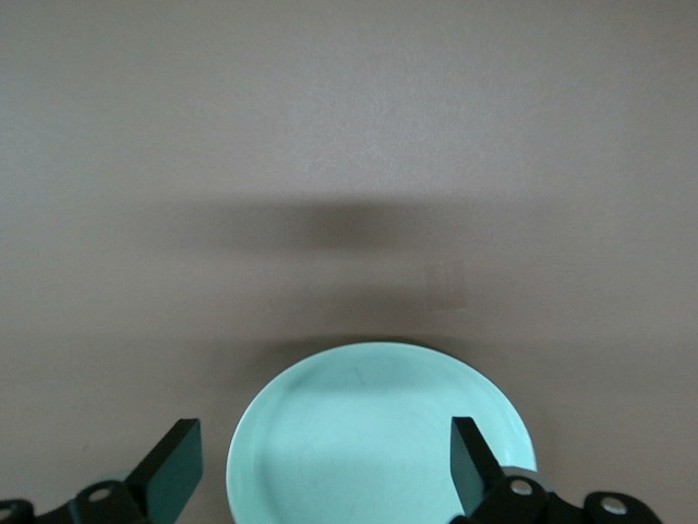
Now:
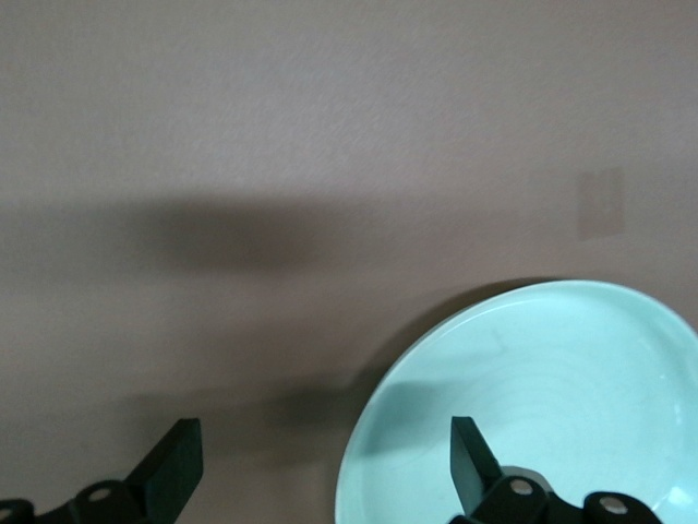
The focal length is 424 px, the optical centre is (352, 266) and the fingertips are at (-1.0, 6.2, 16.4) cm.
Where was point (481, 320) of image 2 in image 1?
[348, 358]
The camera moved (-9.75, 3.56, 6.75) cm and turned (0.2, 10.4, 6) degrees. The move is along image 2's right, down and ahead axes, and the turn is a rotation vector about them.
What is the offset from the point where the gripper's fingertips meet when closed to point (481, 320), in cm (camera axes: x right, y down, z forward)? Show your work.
Same point in image 1: (348, 358)
Lens distortion: small
With the camera's turn undone = (348, 358) rotated by (-0.2, -10.4, -6) degrees = (280, 365)
Shift in x = 280 - 481 = -201 px
Pixels from centre = 280 - 352 = -72 px
Depth = (focal length · move right - pixels from centre · move ahead) / shift = (424 · (-9.75) - (-72) · 6.75) / (-201) = (-4134 - (-486)) / (-201) = -3648 / (-201) = 18.1 cm
Right of the camera = (x - centre x) · depth / focal length = (481 - 352) · 18.1 / 424 = 5.5 cm
Down from the camera = (y - centre y) · depth / focal length = (320 - 266) · 18.1 / 424 = 2.3 cm
From the fingertips = (right, down, depth) - fingertips = (5.5, 2.3, 18.1) - (-1.0, 6.2, 16.4) = (6.5, -3.9, 1.7) cm
Between the fingers? no
